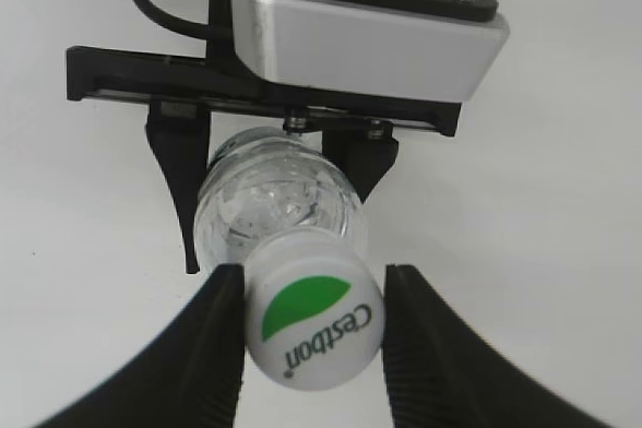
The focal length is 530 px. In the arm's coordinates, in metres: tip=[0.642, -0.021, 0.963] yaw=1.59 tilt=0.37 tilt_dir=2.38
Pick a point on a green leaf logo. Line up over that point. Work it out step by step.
Green leaf logo: pixel (300, 301)
Where the gripper would land: (316, 306)
Gap right in the image: about -0.007 m
Gap up in the image: about 0.006 m
Image right, in the arm's axes = (cos(yaw), sin(yaw)) = (cos(1.59), sin(1.59)) = (-0.019, 1.000)
Image up, in the arm's axes = (-sin(yaw), cos(yaw)) = (-1.000, -0.019)
Move = gap right * image right + gap up * image up = -0.007 * (-0.019, 1.000) + 0.006 * (-1.000, -0.019) = (-0.006, -0.007) m
Goal = tip + move = (0.642, -0.021) + (-0.006, -0.007) = (0.636, -0.028) m
Length of the move = sqrt((-0.006)^2 + (-0.007)^2) = 0.009 m
Lined up before moving (within 0.02 m)? 0.009 < 0.02, so yes
